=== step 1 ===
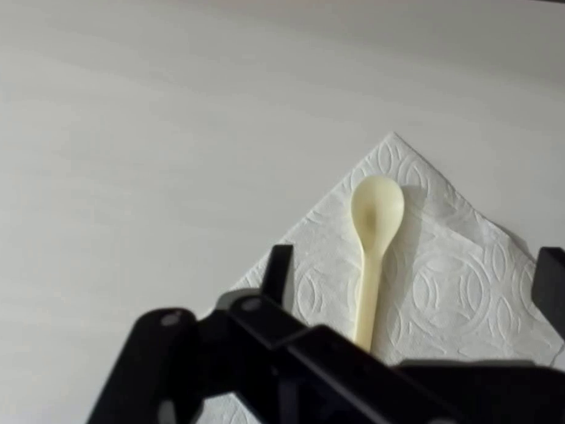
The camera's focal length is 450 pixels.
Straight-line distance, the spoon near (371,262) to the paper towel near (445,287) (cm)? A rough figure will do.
Around 5 centimetres.
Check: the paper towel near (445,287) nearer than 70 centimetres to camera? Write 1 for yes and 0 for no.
1
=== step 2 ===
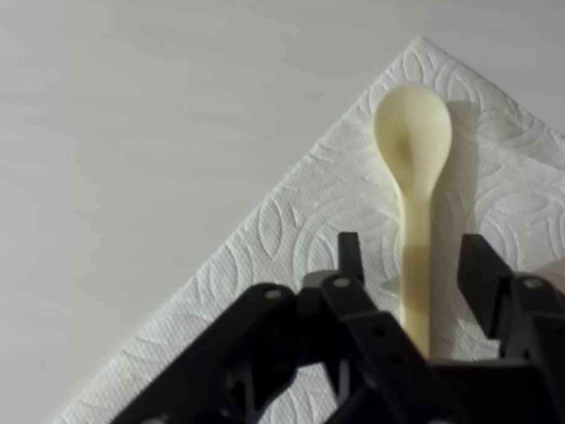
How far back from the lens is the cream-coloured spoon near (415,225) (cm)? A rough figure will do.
The camera is 18 centimetres from the cream-coloured spoon near (415,225).
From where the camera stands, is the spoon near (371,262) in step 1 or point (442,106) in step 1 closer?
The spoon near (371,262) in step 1 is closer.
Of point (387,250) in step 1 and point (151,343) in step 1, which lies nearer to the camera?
That would be point (151,343) in step 1.
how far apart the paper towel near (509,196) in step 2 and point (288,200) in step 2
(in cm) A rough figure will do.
approx 10 centimetres
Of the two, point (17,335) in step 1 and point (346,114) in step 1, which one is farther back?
It would be point (346,114) in step 1.
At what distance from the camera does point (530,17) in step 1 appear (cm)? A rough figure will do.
Maybe 34 centimetres.
